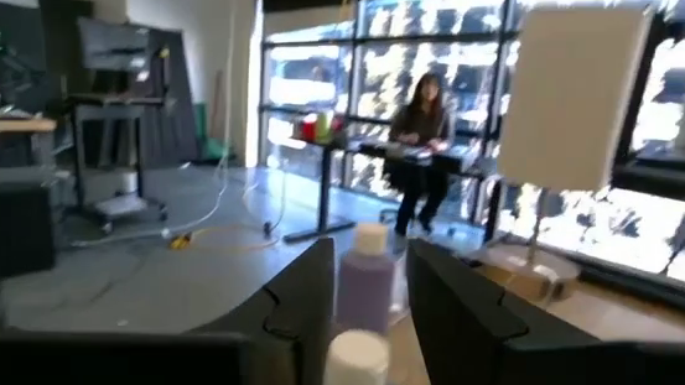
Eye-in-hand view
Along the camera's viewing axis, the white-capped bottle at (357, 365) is 18 centimetres out.
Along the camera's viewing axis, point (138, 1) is 409 centimetres out.
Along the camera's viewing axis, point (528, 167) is 59 centimetres out.
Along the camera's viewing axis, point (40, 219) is 220 centimetres out.
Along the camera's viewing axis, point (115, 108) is 282 centimetres out.
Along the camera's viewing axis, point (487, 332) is 6 centimetres out.
